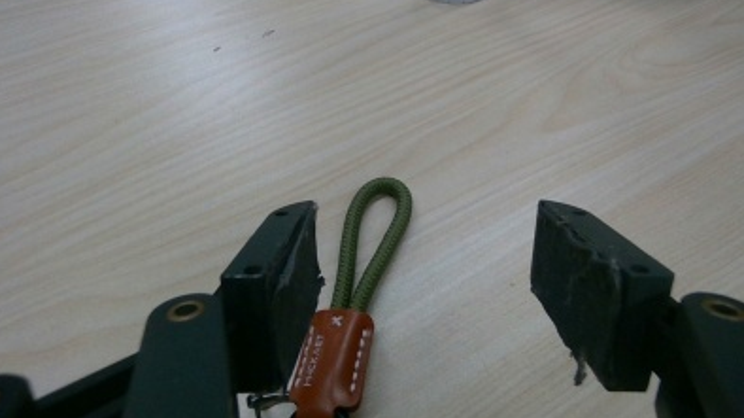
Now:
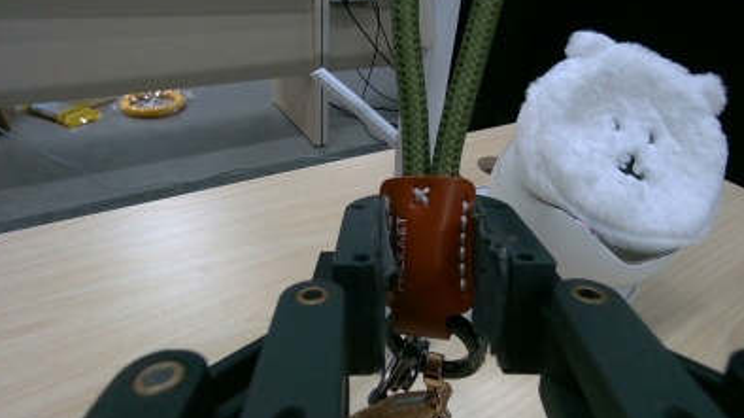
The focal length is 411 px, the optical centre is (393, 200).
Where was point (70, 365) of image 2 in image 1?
[173, 15]
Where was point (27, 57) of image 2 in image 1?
out of view
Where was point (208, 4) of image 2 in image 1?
out of view
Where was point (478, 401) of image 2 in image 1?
[535, 29]
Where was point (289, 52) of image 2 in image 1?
out of view
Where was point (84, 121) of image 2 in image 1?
out of view
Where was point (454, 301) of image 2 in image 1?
on the gripper
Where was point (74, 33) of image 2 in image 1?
out of view
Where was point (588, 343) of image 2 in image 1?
on the gripper
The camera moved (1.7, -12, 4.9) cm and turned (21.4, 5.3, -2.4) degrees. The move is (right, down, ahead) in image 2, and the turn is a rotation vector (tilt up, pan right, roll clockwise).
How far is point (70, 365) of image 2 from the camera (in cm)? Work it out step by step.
In image 1: (173, 15)
Lens distortion: small
Without the rotation = (173, 15) rotated by (-21.4, -5.3, 2.4) degrees = (150, 166)
Shift in y = 166 − 365 = -199 px
Pixels from centre = 166 − 200 = -34 px
Depth = (focal length × move down − pixels from centre × move ahead) ÷ shift = (411 × (-12) − (-34) × 4.9) ÷ (-199) = (-4932 − (-166.6)) ÷ (-199) = -4765.4 ÷ (-199) = 23.9 cm
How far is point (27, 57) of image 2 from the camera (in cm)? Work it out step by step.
In image 1: out of view, so can't triangulate
Depth by eye ≈ 112.5 cm
